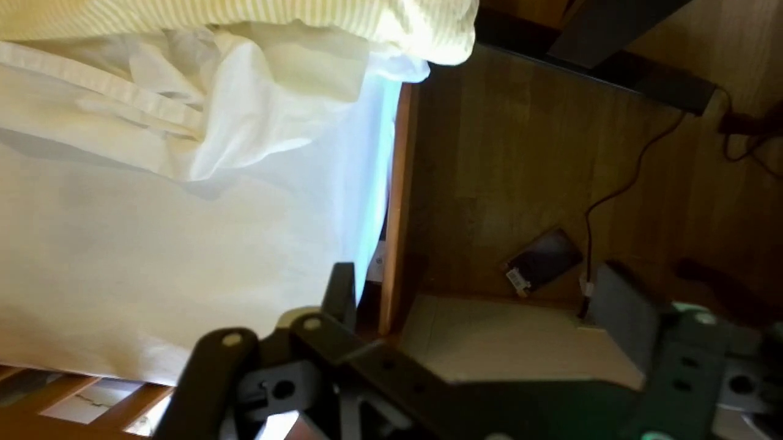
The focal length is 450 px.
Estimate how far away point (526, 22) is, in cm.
101.4
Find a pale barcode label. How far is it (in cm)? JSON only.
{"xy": [516, 279], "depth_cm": 121.3}
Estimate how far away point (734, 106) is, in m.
1.046
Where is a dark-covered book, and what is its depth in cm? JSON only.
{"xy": [547, 256], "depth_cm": 118.8}
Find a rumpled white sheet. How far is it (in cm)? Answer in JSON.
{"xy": [262, 116], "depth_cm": 40.3}
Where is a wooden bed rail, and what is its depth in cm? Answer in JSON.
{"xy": [397, 213], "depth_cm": 66.4}
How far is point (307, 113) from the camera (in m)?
0.403
